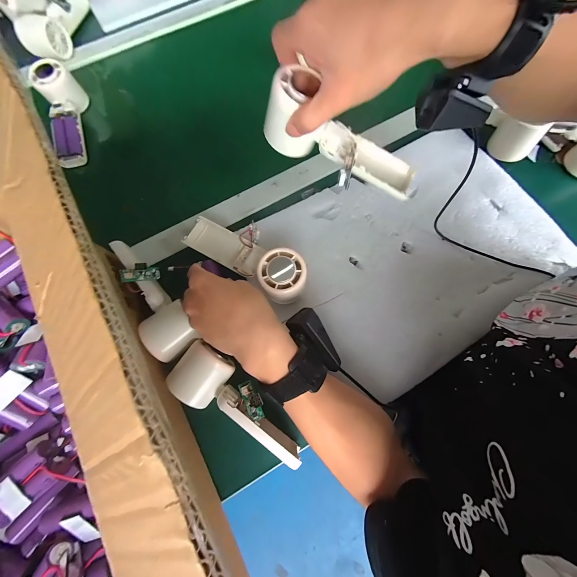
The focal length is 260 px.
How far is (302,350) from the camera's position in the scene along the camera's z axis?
23.3 cm

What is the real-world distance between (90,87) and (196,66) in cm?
26.3

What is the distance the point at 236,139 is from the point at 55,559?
0.94m

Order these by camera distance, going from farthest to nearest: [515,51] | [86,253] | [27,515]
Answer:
[27,515], [515,51], [86,253]

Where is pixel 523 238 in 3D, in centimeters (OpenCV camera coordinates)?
(31.8, -6.8, 34.8)

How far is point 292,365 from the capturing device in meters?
0.22

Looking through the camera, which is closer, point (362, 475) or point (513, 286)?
point (362, 475)

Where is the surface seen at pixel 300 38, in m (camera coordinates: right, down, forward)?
(0.009, -0.180, 0.184)

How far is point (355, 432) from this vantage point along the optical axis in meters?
0.24

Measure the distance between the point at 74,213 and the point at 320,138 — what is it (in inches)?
8.69

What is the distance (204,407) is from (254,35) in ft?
2.52

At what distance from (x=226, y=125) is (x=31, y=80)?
485mm

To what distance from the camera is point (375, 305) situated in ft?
1.09

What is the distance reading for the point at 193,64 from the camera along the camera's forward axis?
2.117 ft

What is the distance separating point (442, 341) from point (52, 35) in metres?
0.79

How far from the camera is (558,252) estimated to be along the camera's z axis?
0.34m

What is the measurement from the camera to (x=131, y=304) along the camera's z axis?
0.30 metres

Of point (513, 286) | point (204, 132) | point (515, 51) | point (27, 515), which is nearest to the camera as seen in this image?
point (515, 51)

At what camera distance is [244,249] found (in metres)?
0.33

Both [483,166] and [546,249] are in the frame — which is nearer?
[546,249]

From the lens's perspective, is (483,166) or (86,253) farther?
(483,166)

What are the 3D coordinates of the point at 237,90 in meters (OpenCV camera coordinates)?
(-0.143, -0.552, 0.714)

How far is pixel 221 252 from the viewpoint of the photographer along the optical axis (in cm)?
32.4
